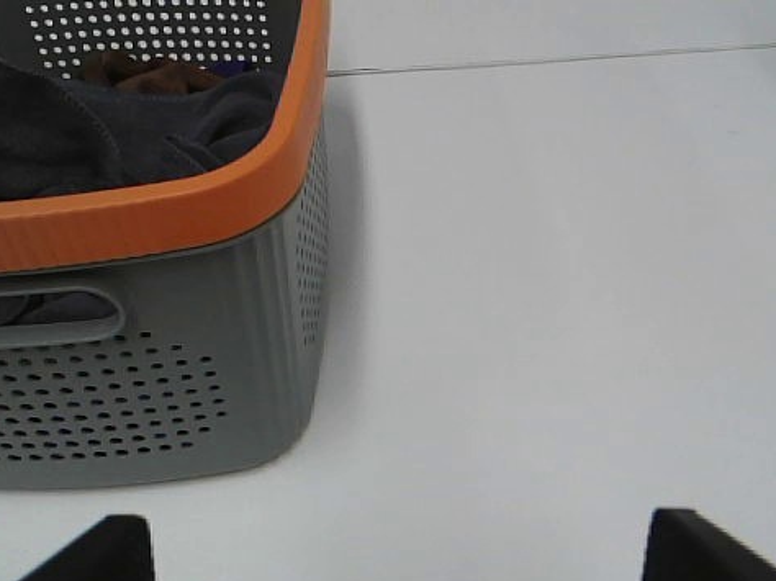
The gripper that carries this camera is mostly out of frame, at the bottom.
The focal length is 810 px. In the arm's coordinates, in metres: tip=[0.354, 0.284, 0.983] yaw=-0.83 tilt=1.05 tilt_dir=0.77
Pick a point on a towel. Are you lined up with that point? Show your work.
Towel: pixel (48, 138)
Going straight down, the gripper lands: below the picture
Offset right in the picture ≈ -0.190 m
Offset up in the picture ≈ 0.319 m
Picture right, in the arm's axes = (cos(yaw), sin(yaw)) = (cos(-0.83), sin(-0.83)) = (0.675, -0.738)
Picture up, in the arm's axes = (-sin(yaw), cos(yaw)) = (0.738, 0.675)
Move = offset right * picture right + offset up * picture up = -0.190 * (0.675, -0.738) + 0.319 * (0.738, 0.675) = (0.107, 0.356) m
Goal = tip + move = (0.354, 0.284) + (0.107, 0.356) = (0.461, 0.640) m
Length of the move = sqrt(0.107^2 + 0.356^2) = 0.372 m
Lined up (within 0.02 m)? 0.372 >= 0.02, so no
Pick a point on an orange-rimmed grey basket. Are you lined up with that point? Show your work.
Orange-rimmed grey basket: pixel (123, 369)
Going straight down, the gripper lands: below the picture
Offset right in the picture ≈ -0.120 m
Offset up in the picture ≈ 0.165 m
Picture right, in the arm's axes = (cos(yaw), sin(yaw)) = (cos(-0.83), sin(-0.83)) = (0.675, -0.738)
Picture up, in the arm's axes = (-sin(yaw), cos(yaw)) = (0.738, 0.675)
Move = offset right * picture right + offset up * picture up = -0.120 * (0.675, -0.738) + 0.165 * (0.738, 0.675) = (0.041, 0.200) m
Goal = tip + move = (0.354, 0.284) + (0.041, 0.200) = (0.395, 0.484) m
Length of the move = sqrt(0.041^2 + 0.200^2) = 0.204 m
Lined up (within 0.02 m)? 0.204 >= 0.02, so no
